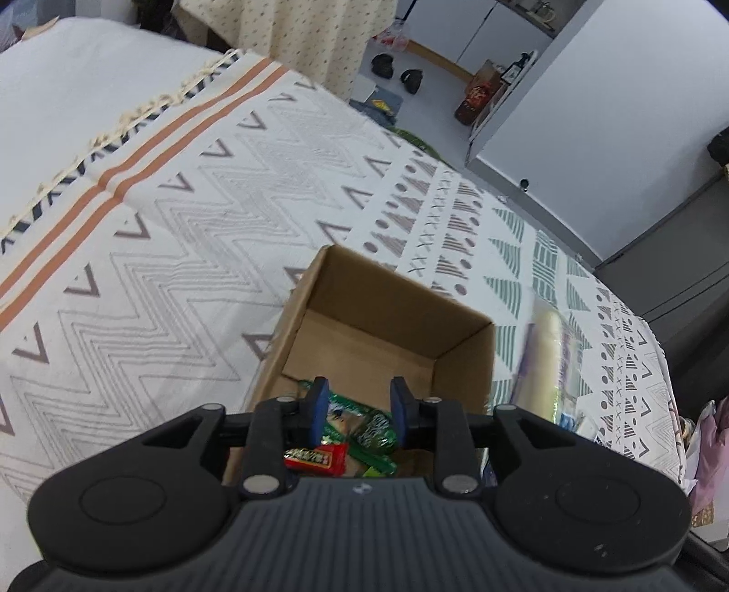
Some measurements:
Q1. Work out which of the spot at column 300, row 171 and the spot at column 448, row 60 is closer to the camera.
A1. the spot at column 300, row 171

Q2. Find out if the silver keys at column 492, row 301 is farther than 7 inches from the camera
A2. silver keys not found

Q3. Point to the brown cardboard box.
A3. column 387, row 314

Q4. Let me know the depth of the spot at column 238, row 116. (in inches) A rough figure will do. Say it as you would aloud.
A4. seventeen inches

